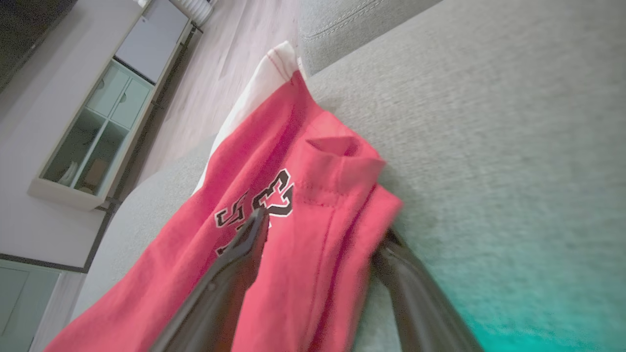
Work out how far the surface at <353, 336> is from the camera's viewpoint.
about 3.3 in
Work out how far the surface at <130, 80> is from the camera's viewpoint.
about 68.2 in
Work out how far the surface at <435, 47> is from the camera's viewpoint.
about 5.0 in
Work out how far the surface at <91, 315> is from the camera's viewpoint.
about 6.1 in
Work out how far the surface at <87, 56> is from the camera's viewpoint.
about 70.9 in
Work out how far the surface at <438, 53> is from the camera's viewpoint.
about 4.8 in
